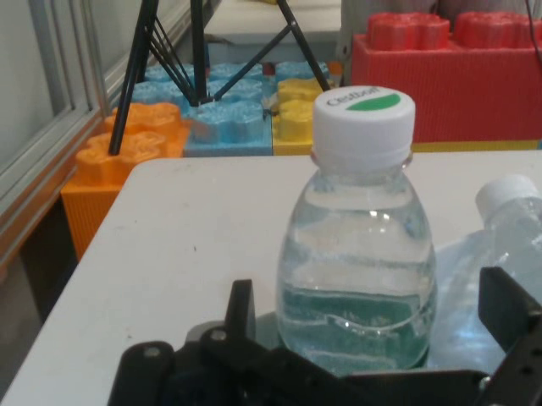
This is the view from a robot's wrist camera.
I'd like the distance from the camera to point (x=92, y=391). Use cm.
29.3

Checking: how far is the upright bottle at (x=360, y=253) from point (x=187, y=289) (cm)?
22.6

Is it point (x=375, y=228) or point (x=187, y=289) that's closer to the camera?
point (x=375, y=228)

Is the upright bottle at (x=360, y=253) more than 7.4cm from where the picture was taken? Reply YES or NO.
YES

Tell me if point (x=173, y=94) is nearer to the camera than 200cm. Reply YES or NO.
YES

